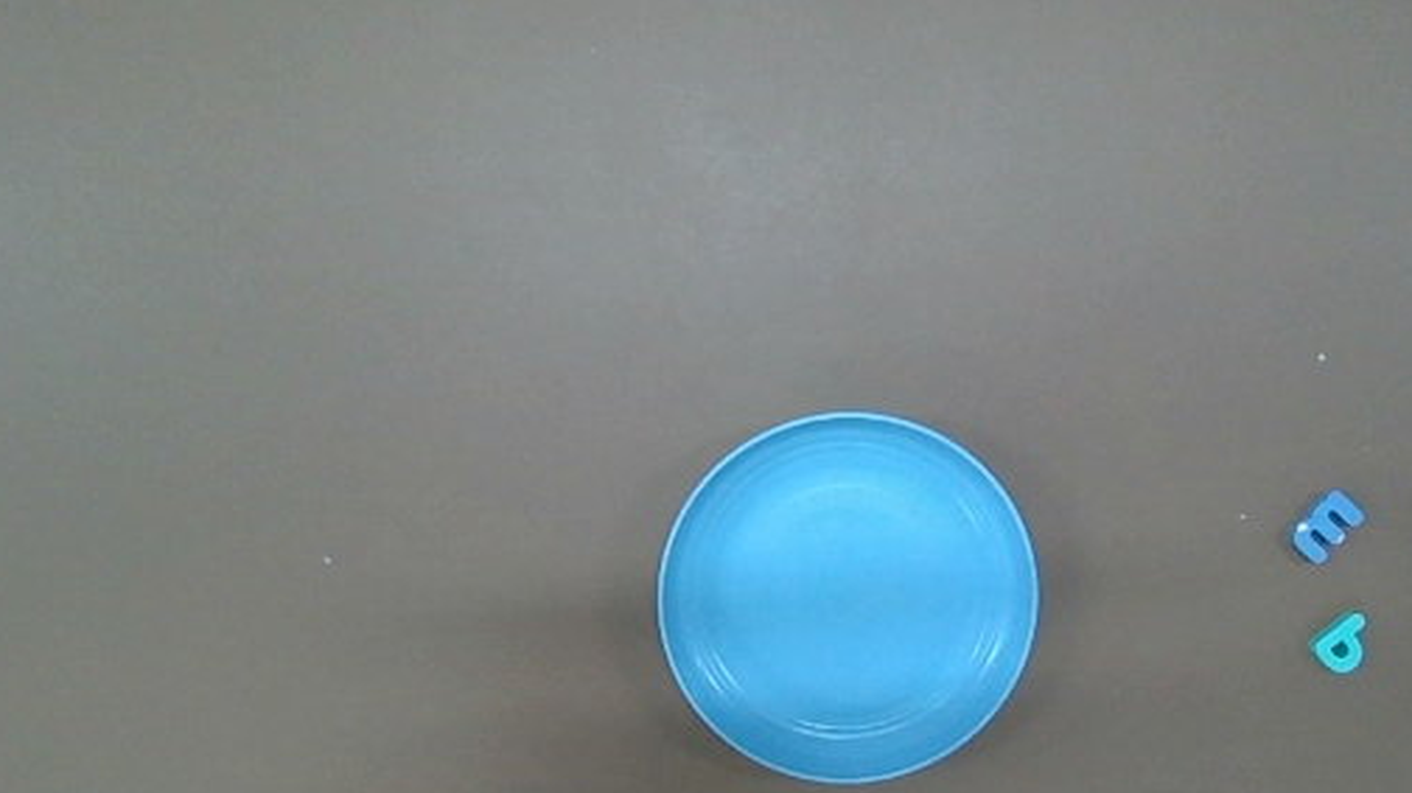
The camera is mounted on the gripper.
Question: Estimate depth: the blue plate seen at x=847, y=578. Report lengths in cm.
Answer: 58.1 centimeters

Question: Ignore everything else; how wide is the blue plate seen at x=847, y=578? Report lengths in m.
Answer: 0.195 meters

